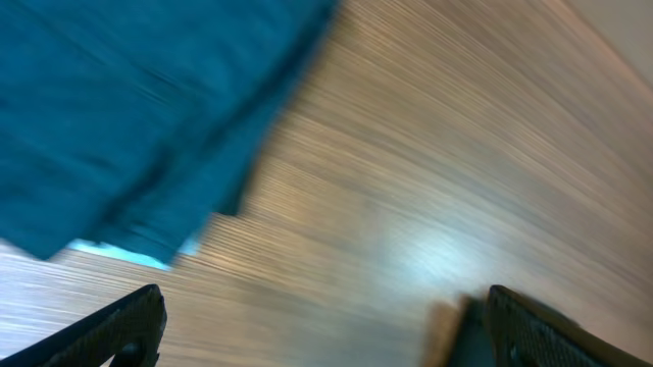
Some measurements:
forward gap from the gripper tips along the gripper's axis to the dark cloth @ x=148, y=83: 0.099 metres
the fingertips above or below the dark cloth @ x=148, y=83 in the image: Below
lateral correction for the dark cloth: Left: 0.089 metres
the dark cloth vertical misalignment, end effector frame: Up: 0.045 metres
